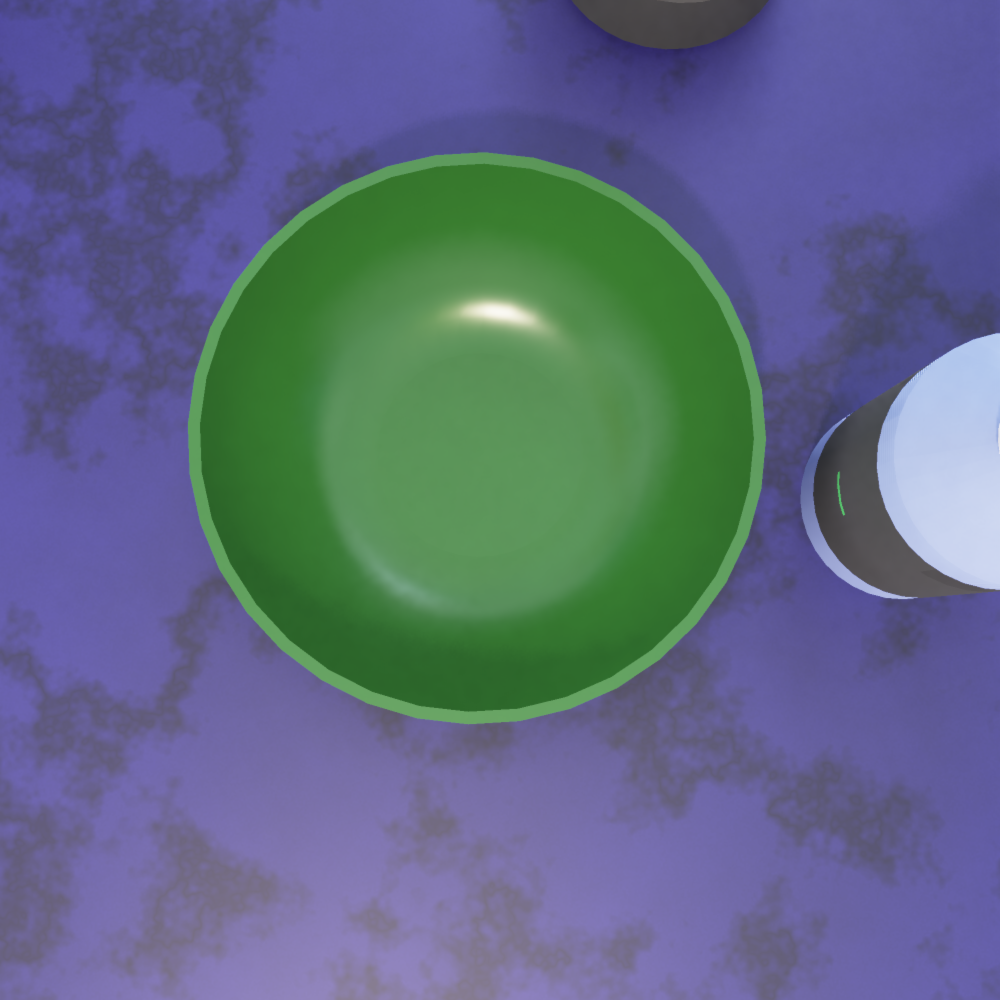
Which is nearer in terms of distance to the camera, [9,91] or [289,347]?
[289,347]

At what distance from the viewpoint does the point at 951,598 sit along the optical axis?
0.353m

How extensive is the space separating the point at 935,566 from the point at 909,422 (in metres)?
0.034

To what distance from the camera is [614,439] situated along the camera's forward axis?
0.353m

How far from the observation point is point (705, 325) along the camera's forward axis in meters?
0.326

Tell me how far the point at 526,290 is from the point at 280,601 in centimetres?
11.0

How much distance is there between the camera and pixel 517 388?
1.166ft

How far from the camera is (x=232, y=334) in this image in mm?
321

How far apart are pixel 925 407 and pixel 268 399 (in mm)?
168

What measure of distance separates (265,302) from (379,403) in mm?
45

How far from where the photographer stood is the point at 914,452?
0.266m

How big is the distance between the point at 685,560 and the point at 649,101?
0.139 m

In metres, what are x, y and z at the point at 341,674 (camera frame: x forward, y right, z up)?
(0.308, -0.039, -0.043)

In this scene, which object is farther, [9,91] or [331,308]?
[9,91]

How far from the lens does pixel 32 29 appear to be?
1.217 ft

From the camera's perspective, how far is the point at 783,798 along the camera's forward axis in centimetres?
34.7

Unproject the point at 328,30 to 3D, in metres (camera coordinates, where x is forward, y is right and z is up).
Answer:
(0.371, -0.050, 0.138)

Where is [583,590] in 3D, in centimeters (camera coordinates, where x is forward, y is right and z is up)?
(34.2, 2.3, -2.5)

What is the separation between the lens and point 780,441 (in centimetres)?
35.8

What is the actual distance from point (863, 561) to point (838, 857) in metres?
0.086
